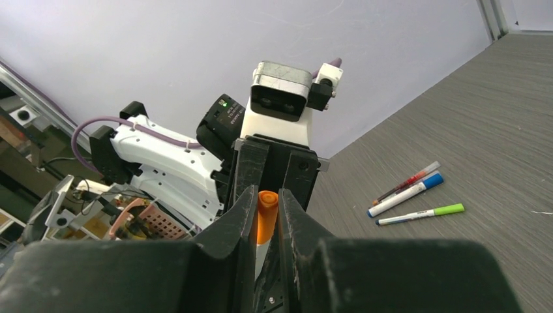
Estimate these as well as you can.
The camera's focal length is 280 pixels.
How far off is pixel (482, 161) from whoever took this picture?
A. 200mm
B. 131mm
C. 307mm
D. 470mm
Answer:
D. 470mm
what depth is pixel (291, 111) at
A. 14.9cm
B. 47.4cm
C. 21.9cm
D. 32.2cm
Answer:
C. 21.9cm
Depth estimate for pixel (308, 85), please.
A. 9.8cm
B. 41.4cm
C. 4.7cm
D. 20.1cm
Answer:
D. 20.1cm
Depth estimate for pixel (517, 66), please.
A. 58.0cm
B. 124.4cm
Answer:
A. 58.0cm
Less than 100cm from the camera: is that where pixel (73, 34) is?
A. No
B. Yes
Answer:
B. Yes
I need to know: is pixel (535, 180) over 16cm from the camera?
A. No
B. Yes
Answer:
B. Yes
